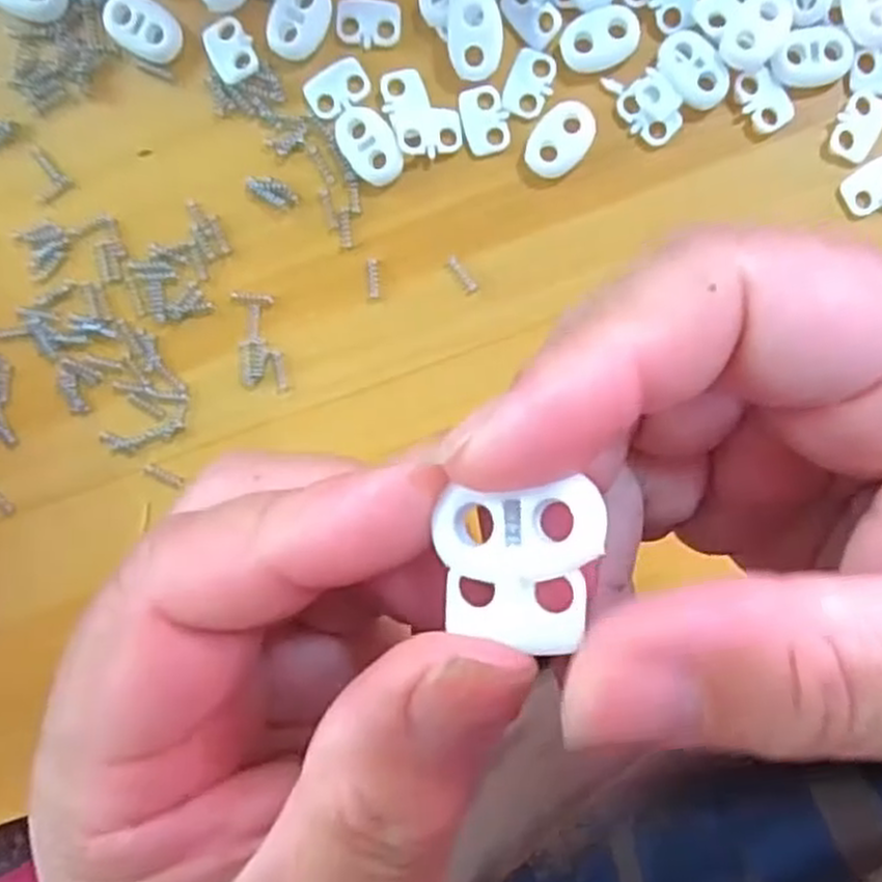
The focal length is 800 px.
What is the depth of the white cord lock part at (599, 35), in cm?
22.4
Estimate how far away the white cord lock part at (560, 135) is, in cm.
22.9
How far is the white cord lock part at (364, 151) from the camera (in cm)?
23.0
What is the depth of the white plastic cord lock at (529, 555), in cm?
10.0
